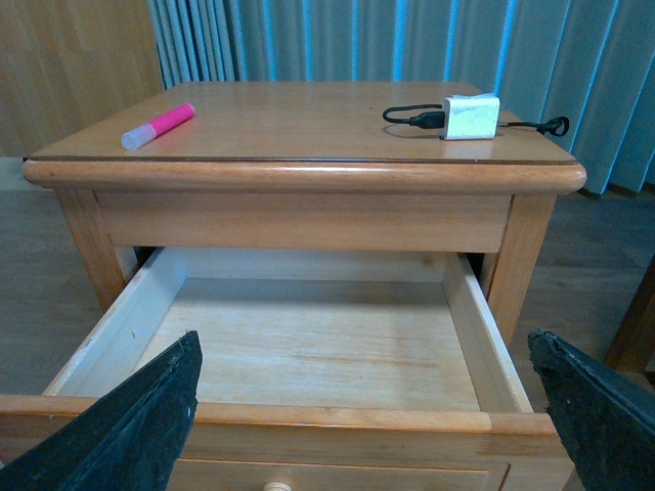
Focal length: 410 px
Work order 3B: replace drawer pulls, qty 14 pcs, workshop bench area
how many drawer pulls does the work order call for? It calls for 14 pcs.
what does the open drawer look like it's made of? It looks like it's made of wood.
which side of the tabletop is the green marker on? left side, but it's pink
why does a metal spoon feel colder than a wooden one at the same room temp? Metal conducts heat away from your hand faster than wood does.
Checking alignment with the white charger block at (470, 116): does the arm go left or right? right
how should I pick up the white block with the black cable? Grip the block by its sides and keep the cable clear so it doesn't snag.
